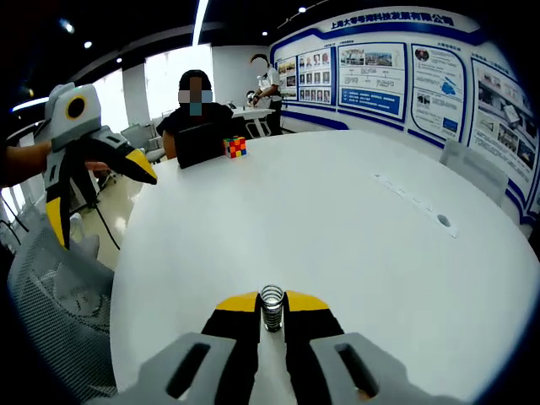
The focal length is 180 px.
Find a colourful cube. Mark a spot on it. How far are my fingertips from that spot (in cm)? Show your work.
Where the fingertips would meet: pixel (278, 290), depth ~ 12.5 cm
Colourful cube: pixel (234, 145), depth ~ 50.6 cm
Ahead = object depth - fingertip depth = 50.6 - 12.5 = 38.1 cm
Right of the fingertips ~ -11.8 cm
Down from the fingertips ~ -25.3 cm
Distance = sqrt(ahead**2 + right**2 + down**2) = sqrt(38.1**2 + (-11.8)**2 + (-25.3)**2) = 47.2 cm
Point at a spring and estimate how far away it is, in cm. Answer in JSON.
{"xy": [272, 294], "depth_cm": 11.4}
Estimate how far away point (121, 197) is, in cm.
195.0
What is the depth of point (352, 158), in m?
0.502
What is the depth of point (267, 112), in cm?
191.9
